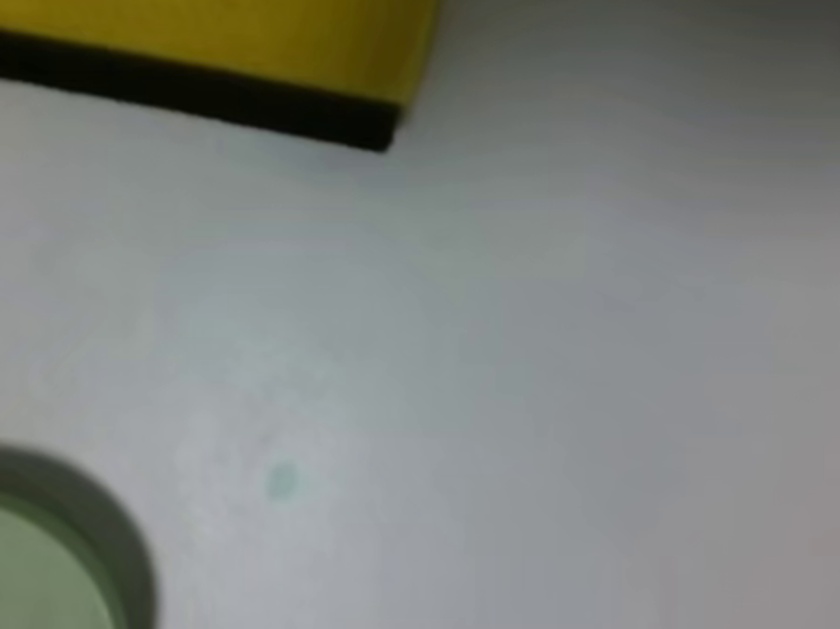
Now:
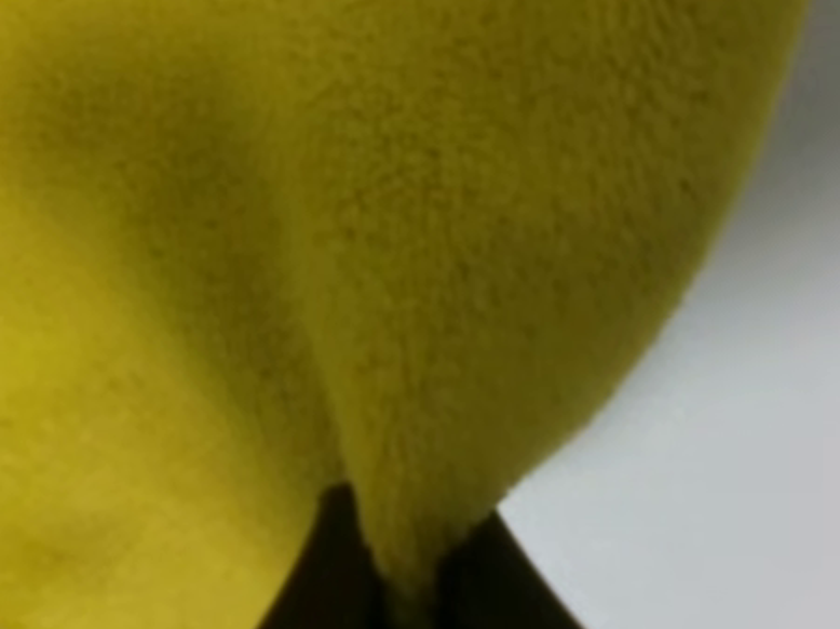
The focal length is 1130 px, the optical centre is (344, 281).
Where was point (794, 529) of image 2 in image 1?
[763, 117]
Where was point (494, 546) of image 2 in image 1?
on the gripper
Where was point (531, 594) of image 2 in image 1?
on the gripper
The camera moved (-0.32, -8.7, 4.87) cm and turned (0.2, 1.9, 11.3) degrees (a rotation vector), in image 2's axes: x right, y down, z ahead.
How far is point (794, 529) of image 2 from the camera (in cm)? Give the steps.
Match in image 1: (763, 117)
Lens distortion: small
Corrected for the turn = (763, 117) rotated by (-0.2, -1.9, -11.3) degrees = (682, 48)
Parallax in y = 48 - 529 = -481 px
Pixels from centre = 48 - 281 = -233 px
Depth = (focal length · move down - pixels from centre · move ahead) / parallax = (1130 · (-8.7) - (-233) · 4.87) / (-481) = (-9831 - (-1134.71)) / (-481) = -8696.29 / (-481) = 18.1 cm
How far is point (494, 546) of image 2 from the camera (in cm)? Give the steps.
Match in image 1: it moves with the camera, so can't triangulate
Depth ≈ 9.5 cm
